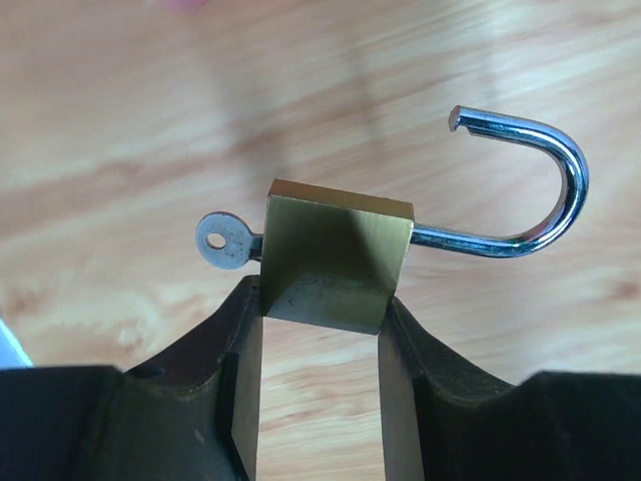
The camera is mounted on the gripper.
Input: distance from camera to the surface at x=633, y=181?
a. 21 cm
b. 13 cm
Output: a
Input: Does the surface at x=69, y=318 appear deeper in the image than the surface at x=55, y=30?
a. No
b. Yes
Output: b
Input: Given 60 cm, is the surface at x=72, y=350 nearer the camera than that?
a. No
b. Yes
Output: b
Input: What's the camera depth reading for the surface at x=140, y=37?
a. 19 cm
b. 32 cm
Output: a
